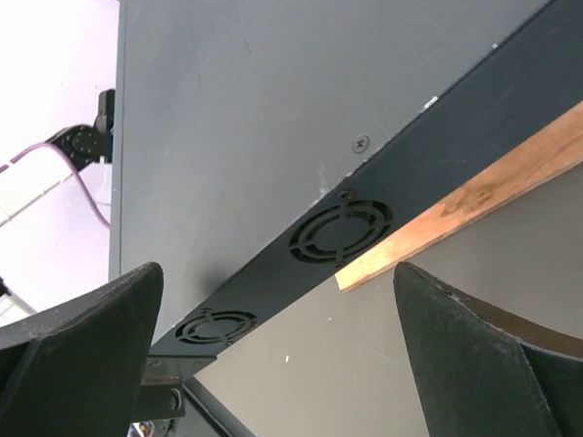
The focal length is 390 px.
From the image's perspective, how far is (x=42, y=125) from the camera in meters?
0.803

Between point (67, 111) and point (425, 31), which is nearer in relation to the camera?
point (425, 31)

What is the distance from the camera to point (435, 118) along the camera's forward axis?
0.323 feet

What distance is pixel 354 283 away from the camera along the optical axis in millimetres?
466

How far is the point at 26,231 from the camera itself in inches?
32.38

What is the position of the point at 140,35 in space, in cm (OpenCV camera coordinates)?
(-13.0, -15.8, 32.7)

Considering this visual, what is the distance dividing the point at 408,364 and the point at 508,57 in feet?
1.238

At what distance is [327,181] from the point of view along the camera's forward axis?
115mm

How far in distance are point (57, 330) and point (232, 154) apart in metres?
0.098

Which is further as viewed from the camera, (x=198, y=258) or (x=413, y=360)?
(x=198, y=258)

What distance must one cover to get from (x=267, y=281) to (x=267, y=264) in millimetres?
15

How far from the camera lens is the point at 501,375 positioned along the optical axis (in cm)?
7.7

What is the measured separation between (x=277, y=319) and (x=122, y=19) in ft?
1.375

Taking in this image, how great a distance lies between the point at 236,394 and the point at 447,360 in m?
0.539

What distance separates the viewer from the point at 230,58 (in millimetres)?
184

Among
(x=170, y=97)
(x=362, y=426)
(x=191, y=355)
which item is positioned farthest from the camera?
(x=362, y=426)

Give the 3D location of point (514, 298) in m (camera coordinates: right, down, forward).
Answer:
(0.205, 0.073, 0.350)

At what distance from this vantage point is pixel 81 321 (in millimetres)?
89

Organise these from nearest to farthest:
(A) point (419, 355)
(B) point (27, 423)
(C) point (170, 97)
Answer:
(B) point (27, 423) < (A) point (419, 355) < (C) point (170, 97)

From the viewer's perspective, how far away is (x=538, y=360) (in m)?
0.066

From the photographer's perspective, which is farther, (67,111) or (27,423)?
(67,111)

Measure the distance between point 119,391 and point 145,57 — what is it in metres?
0.266

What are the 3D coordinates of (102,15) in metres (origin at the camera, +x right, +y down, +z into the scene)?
(-0.417, -0.448, 0.832)
